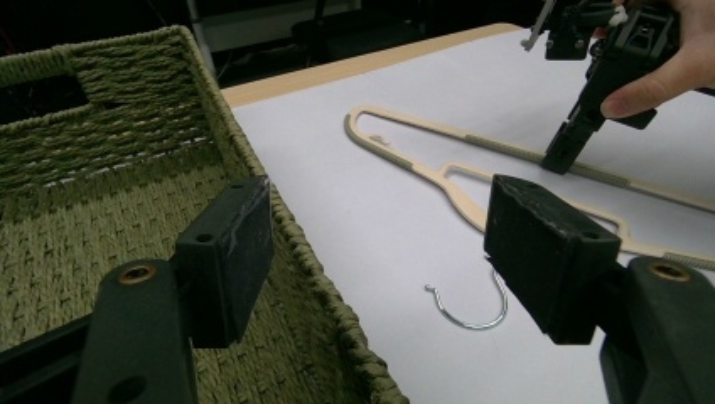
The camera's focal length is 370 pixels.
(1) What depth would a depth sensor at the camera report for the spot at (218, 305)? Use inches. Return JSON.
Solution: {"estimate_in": 2.9}
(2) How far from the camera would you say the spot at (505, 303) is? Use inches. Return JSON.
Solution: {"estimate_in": 9.7}
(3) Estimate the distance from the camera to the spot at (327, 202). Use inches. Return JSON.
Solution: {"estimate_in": 12.7}
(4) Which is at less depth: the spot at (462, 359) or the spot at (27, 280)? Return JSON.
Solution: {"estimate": "spot at (462, 359)"}
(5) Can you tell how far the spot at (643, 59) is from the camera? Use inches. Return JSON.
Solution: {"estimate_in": 9.7}
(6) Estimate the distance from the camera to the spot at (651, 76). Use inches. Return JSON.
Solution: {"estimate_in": 9.8}
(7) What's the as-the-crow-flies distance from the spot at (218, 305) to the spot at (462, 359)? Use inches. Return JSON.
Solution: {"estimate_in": 7.5}
